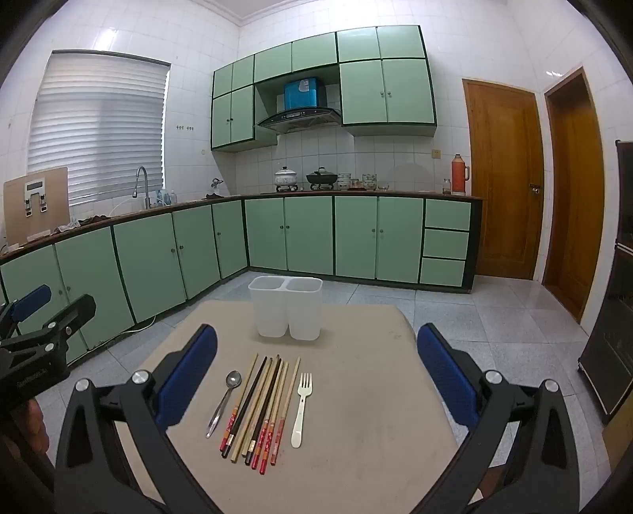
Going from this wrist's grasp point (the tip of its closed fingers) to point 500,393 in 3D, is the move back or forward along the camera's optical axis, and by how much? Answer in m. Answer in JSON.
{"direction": "back", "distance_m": 0.075}

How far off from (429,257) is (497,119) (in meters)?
1.63

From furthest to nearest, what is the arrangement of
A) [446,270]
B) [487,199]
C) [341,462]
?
[487,199] > [446,270] > [341,462]

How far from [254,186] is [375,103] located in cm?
174.2

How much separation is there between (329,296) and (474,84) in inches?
98.97

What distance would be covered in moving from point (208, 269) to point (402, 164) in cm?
202.6

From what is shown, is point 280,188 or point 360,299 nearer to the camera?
point 360,299

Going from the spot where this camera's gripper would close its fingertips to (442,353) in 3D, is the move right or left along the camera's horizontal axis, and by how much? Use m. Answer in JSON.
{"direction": "right", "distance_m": 0.051}

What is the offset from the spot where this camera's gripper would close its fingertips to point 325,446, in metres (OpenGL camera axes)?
(0.010, -0.217, -0.128)

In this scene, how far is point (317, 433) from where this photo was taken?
0.919ft

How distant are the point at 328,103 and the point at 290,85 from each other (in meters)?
0.45

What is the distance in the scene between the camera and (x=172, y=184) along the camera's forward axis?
6.584ft

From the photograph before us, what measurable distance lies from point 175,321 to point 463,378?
1808 millimetres

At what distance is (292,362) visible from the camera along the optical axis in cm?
44.0

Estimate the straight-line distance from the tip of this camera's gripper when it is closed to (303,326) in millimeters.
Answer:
386

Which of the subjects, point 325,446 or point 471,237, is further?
point 471,237

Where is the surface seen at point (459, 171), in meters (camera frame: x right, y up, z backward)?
(1.154, 0.712, -1.632)

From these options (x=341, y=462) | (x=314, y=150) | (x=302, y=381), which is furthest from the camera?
(x=314, y=150)

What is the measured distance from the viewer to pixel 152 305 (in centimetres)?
140.4

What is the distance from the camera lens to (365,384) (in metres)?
0.37

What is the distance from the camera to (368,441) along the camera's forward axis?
25.9 cm

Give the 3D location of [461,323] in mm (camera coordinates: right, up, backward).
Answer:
(939, -418, -1351)

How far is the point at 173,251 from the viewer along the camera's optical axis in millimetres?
1549

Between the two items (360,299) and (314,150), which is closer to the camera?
(360,299)

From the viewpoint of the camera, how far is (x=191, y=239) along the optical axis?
67.51 inches

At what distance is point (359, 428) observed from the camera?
284 mm

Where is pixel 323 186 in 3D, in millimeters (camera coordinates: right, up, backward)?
(60, 688, -2238)
